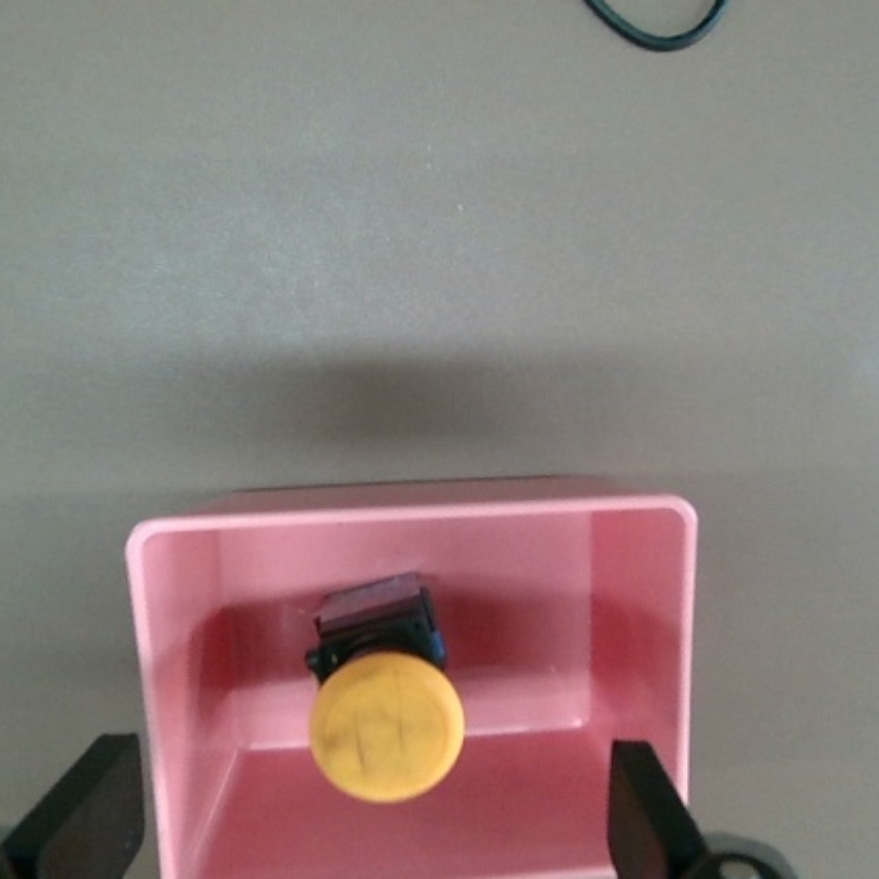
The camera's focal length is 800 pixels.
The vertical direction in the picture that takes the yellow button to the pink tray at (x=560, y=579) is up.
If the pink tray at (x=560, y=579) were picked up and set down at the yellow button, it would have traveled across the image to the left.
